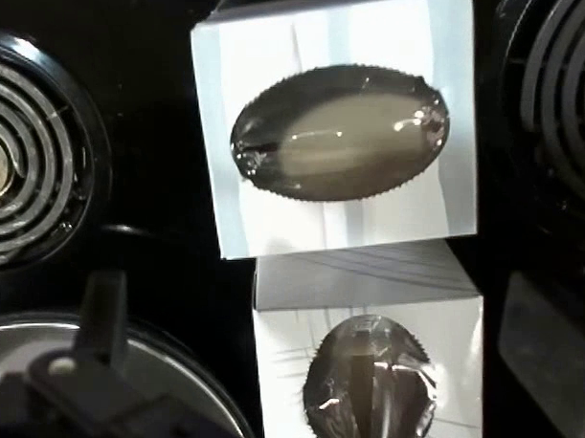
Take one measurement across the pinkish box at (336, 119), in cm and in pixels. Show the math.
True size ≈ 11.9 cm
Endpoints: (204, 134), (473, 105)
Apparent size = √((473 − 204)² + (134 − 105)²) = 271 px
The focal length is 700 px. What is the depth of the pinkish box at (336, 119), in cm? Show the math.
Distance = focal length × true size / apparent size = 700 × 11.9 / 271 = 30.7 cm
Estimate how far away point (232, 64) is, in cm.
31.2
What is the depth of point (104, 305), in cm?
14.1
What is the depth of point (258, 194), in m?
0.332
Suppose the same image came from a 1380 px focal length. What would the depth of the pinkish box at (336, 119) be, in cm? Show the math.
Distance = focal length × true size / apparent size = 1380 × 11.9 / 271 = 60.6 cm
